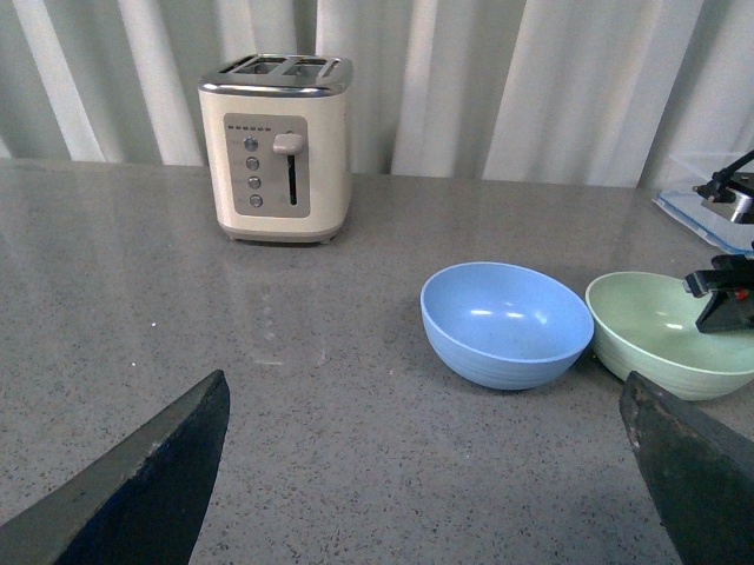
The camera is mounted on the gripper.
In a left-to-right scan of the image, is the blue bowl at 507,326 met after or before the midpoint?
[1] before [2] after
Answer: [2] after
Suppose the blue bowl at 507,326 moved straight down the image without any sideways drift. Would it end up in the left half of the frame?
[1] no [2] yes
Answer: [1] no
